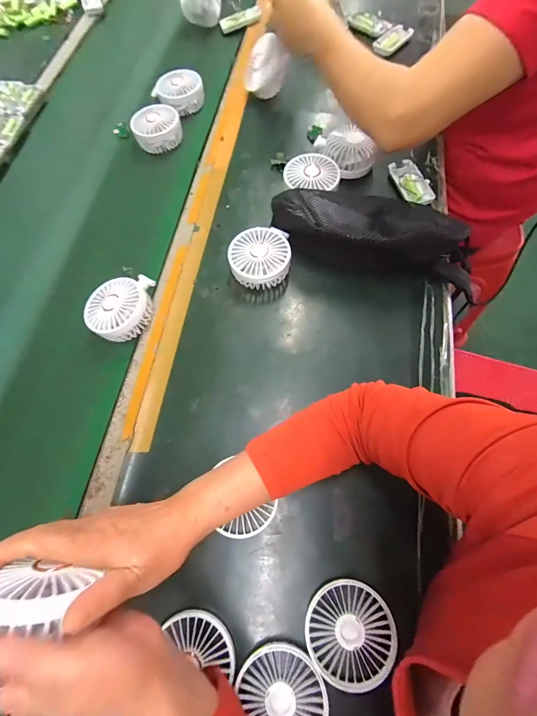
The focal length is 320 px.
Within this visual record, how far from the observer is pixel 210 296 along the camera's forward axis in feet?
1.601

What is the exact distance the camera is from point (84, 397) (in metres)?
0.451

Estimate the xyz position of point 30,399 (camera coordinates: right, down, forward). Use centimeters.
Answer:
(-33.2, 5.8, 44.9)

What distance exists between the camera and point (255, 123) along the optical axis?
620mm

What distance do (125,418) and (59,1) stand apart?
3.759 ft

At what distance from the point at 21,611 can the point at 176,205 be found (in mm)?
565

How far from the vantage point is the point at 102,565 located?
24.7 centimetres

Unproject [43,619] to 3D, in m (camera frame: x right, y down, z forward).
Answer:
(-0.147, 0.171, 0.211)

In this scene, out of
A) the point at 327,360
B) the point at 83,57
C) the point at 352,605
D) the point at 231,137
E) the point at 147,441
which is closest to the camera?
the point at 352,605

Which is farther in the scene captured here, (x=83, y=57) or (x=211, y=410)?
(x=83, y=57)

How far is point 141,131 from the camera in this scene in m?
0.593

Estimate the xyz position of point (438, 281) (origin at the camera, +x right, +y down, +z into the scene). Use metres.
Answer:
(0.253, -0.114, 0.478)

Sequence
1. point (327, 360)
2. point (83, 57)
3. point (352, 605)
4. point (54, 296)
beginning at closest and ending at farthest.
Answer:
point (352, 605)
point (327, 360)
point (54, 296)
point (83, 57)

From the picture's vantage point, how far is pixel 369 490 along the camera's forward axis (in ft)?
1.223

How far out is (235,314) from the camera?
0.474m

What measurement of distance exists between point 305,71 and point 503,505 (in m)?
0.768

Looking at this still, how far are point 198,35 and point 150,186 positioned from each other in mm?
481

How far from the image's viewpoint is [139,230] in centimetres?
56.4

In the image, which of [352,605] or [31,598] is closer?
[31,598]

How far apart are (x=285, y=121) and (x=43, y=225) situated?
0.484 meters

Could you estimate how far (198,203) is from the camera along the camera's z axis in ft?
1.826

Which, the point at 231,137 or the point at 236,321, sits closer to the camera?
the point at 236,321

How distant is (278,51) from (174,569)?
0.794 m
